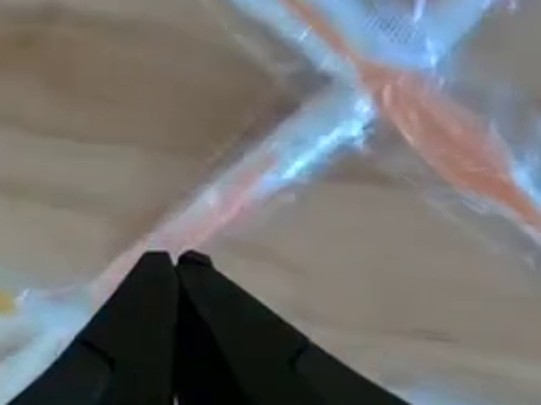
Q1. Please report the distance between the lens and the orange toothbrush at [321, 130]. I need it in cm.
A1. Roughly 15.5 cm.

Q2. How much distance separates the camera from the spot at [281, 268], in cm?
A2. Roughly 17.6 cm.

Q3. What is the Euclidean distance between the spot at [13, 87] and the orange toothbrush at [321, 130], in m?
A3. Roughly 0.069 m.

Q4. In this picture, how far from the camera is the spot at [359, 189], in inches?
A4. Roughly 6.5 in.

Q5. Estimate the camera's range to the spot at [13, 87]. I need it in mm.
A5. Roughly 147 mm.

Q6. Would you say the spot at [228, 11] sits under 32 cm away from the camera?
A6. Yes.

